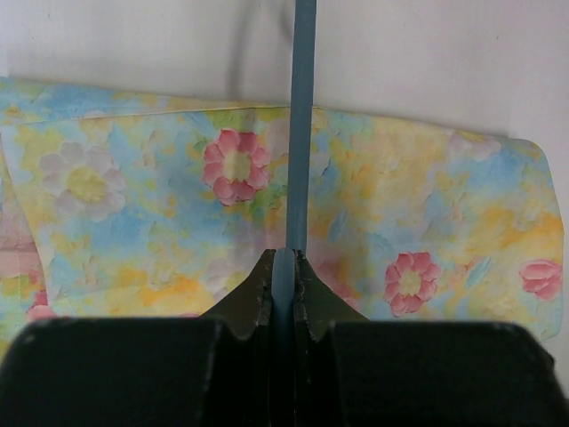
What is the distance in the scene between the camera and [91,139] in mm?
201

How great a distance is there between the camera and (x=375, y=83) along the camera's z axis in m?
0.260

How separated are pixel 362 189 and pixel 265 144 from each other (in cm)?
6.9

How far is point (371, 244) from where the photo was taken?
0.238 metres

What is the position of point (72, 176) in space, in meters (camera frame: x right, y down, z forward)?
(-0.124, -0.019, 0.203)

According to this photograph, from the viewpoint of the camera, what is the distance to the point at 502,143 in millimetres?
244

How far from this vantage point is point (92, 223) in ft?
0.692

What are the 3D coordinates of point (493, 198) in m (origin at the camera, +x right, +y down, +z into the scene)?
(0.144, -0.008, 0.239)

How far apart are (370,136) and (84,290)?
0.683ft

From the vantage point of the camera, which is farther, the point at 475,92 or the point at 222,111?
the point at 475,92

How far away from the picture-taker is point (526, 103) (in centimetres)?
28.4

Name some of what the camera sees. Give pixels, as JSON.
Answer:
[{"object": "hanger", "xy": [302, 107]}]

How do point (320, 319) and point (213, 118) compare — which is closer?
point (320, 319)

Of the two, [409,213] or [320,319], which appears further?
[409,213]

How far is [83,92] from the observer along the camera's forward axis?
0.203m

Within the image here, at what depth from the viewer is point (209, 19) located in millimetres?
234

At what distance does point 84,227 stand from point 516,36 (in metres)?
0.343

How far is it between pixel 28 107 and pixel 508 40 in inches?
13.31
